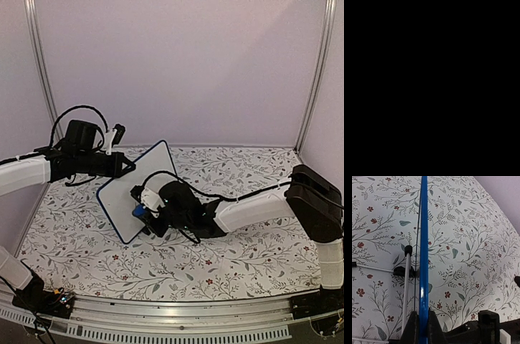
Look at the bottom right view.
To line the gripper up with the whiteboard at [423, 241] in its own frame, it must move 4.5 cm up.
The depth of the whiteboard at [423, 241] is 10.1 cm.
